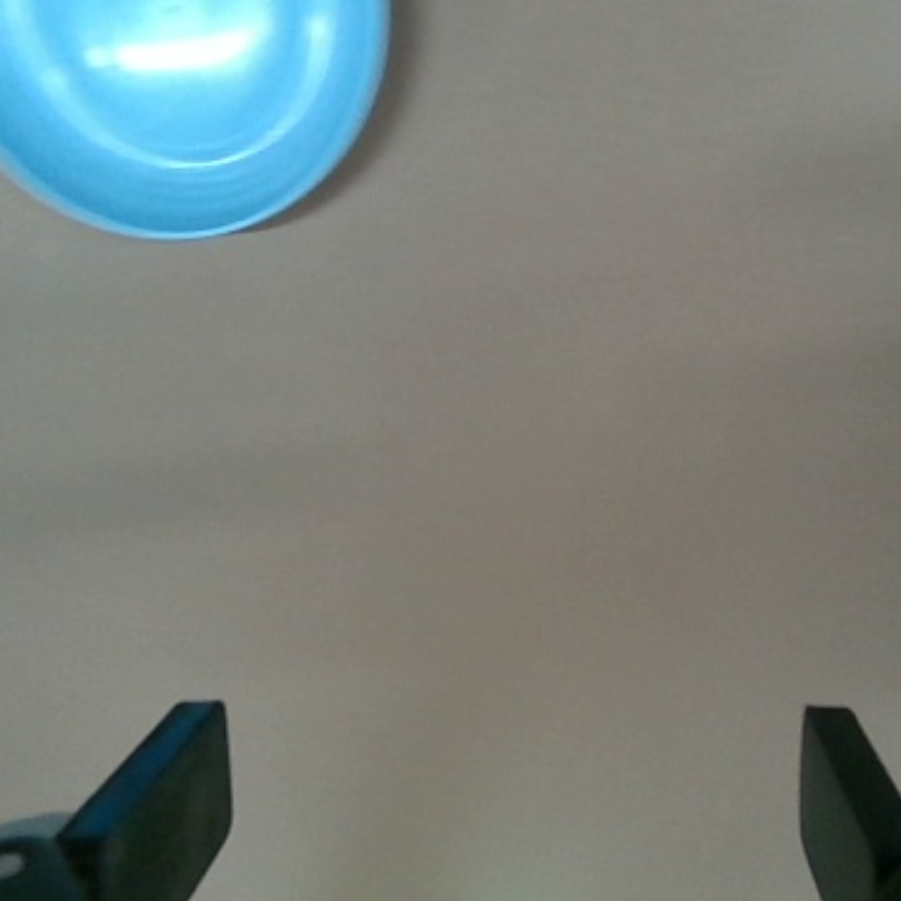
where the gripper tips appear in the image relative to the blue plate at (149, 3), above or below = below
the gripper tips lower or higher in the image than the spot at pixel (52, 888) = higher
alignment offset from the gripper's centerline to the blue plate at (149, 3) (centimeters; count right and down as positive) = (-17.8, -21.0)
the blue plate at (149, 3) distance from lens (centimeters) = 42.6
